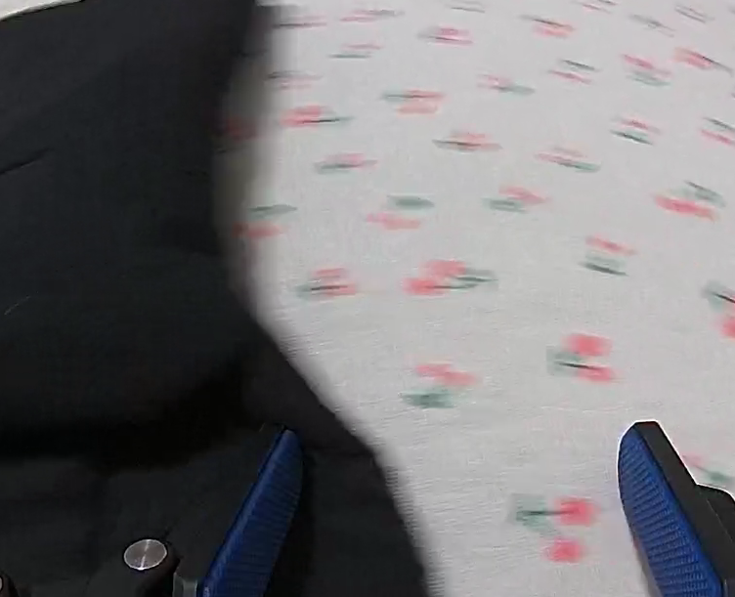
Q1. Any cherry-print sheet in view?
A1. Yes.

